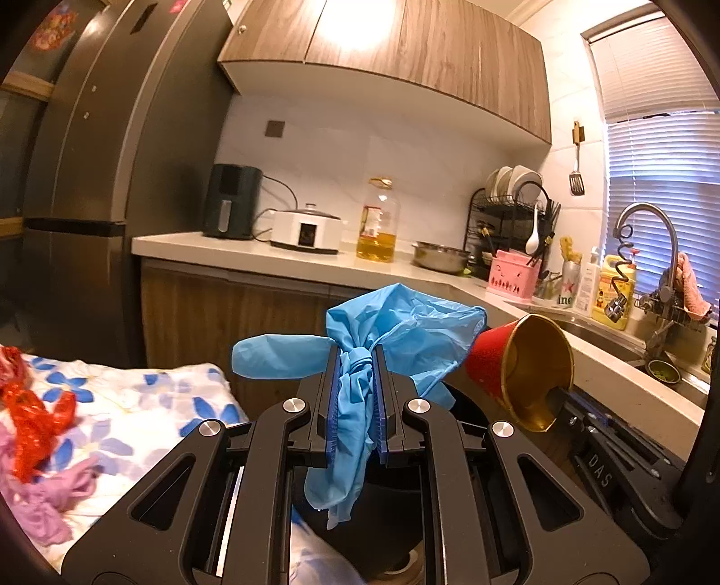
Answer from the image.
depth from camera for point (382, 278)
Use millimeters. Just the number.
747
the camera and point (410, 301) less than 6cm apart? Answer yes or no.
No.
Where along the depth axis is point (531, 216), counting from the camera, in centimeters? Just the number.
100.9
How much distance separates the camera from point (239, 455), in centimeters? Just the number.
6.3
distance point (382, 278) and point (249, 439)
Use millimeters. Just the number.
690
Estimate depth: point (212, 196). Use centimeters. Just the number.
91.7
